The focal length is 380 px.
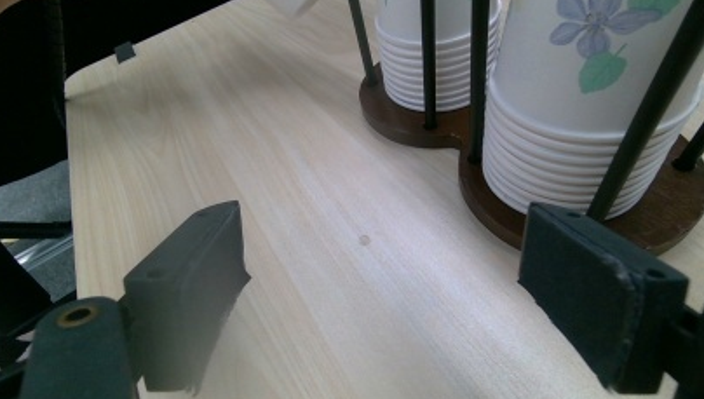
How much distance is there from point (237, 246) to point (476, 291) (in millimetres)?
117

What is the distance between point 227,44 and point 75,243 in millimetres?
243

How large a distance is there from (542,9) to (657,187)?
4.26 inches

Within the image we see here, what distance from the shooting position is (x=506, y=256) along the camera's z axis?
0.177m

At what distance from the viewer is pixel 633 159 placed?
0.398 ft

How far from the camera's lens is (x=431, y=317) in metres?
0.166

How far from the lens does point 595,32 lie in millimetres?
110

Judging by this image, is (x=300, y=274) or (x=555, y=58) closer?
(x=555, y=58)

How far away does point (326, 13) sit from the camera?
385mm

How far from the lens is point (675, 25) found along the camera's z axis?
0.339 ft

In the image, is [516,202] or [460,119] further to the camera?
[460,119]

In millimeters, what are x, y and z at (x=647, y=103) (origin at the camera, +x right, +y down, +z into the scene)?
(84, -27, 108)

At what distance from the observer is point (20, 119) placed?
1.061m

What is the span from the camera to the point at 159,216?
0.795 feet

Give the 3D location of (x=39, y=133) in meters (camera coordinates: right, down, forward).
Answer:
(-0.937, -0.199, 1.114)

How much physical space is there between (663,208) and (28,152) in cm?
151.9

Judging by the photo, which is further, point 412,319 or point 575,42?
point 412,319

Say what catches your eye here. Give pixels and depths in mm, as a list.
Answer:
- stacks [441, 49]: 201 mm
